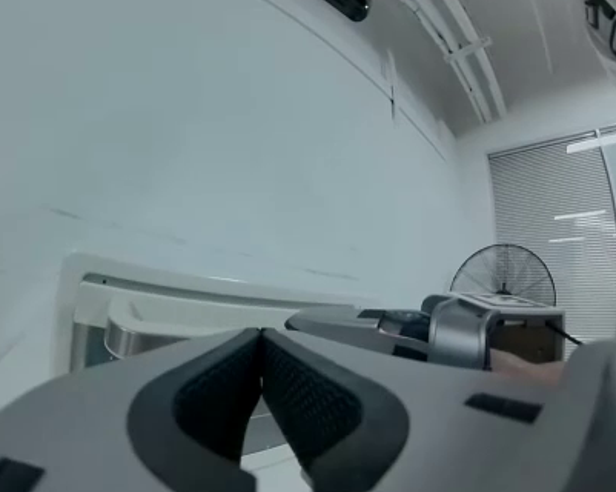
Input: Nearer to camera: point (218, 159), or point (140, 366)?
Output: Point (140, 366)
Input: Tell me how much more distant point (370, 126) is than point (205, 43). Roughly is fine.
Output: Around 569 mm
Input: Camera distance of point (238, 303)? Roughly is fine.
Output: Around 226 mm
